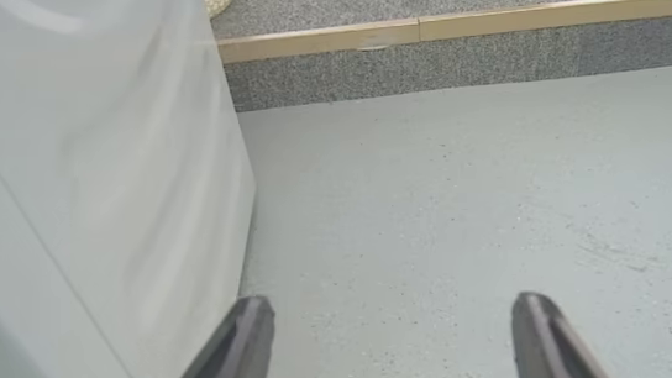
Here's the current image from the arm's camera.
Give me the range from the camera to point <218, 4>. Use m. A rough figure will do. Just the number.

0.97

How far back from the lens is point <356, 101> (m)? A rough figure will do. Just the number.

1.00

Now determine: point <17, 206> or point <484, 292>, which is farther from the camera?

point <484, 292>

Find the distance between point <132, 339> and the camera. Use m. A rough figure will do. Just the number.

0.41

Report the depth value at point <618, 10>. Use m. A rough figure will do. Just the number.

0.90

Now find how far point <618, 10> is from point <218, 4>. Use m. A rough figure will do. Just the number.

0.61

